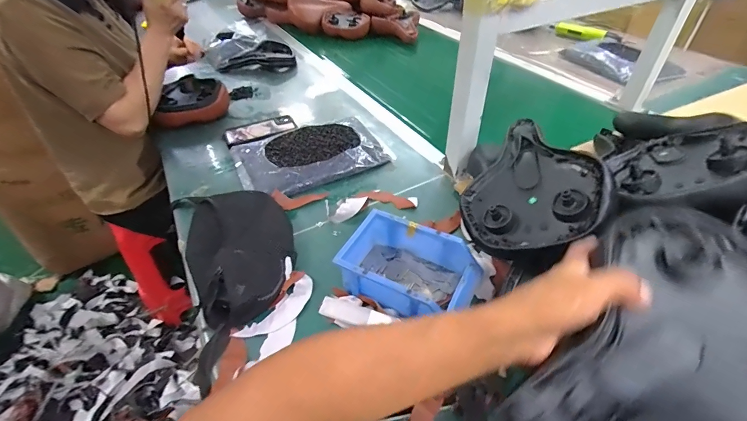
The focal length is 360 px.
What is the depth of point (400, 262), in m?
0.470
